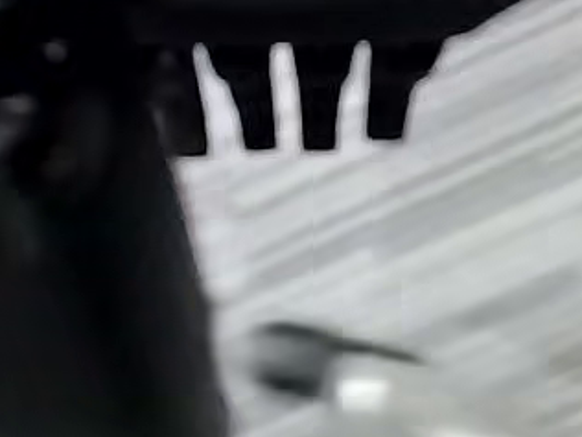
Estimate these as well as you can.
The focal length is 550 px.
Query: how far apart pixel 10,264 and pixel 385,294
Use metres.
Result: 0.577 metres
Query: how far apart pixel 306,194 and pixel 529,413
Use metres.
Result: 0.327 metres
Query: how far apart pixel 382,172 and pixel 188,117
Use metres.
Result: 0.549 metres
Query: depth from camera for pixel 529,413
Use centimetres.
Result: 57.3 centimetres
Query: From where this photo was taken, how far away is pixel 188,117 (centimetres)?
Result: 12.0 centimetres
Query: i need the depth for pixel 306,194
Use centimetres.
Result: 67.1 centimetres
